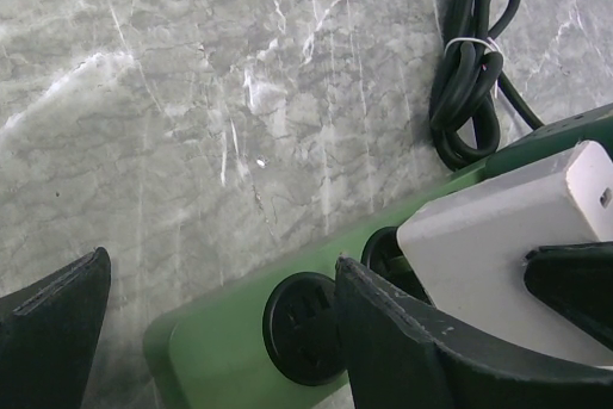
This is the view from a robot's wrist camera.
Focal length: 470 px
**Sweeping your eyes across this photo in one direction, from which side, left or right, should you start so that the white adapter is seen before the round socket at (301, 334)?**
right

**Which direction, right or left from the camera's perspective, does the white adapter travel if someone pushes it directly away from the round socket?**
right

